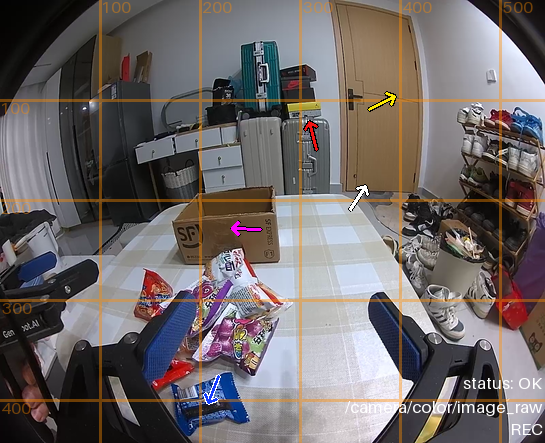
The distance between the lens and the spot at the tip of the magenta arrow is 36.1 cm.
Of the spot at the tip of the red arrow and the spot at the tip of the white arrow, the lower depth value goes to the spot at the tip of the red arrow.
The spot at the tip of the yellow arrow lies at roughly 159.0 cm from the camera.
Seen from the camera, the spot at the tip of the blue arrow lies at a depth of 15.5 cm.
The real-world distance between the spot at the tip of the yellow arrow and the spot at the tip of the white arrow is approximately 108.5 cm.
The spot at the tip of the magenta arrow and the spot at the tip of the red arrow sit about 129.3 cm from each other.
